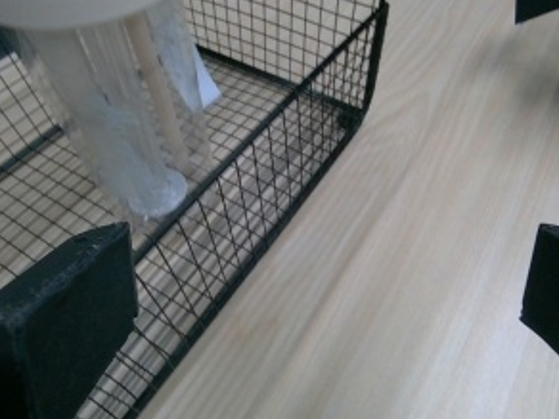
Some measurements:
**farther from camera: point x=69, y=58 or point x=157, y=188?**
point x=157, y=188

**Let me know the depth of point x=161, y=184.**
0.234 meters or so.

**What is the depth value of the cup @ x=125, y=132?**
The camera is 0.199 meters from the cup @ x=125, y=132.

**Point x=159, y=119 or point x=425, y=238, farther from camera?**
It would be point x=425, y=238.

